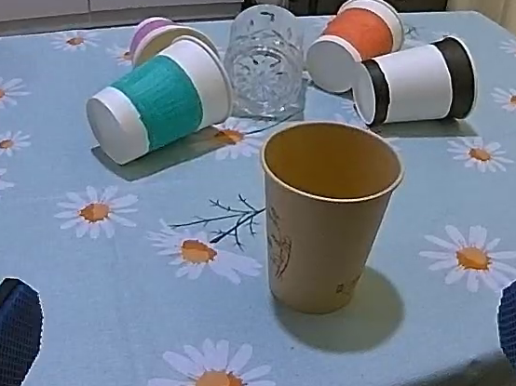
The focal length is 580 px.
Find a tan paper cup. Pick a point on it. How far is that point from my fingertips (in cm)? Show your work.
Where the fingertips would meet: at (272, 275), depth ≈ 13.1 cm
Tan paper cup: at (330, 215), depth ≈ 25.9 cm
Ahead = object depth − fingertip depth = 25.9 − 13.1 = 12.8 cm
Right of the fingertips ≈ 2.6 cm
Down from the fingertips ≈ 0.6 cm
Total distance = √(ahead² + right² + down²) = √(12.8² + 2.6² + 0.6²) = 13.1 cm
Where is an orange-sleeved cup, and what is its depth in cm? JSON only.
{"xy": [356, 45], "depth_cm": 51.3}
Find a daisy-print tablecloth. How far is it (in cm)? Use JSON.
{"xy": [48, 247], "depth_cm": 32.7}
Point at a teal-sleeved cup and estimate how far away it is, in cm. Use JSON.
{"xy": [160, 99], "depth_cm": 39.6}
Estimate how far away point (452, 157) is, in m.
0.451
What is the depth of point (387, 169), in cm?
29.1
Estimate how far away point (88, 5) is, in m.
1.687
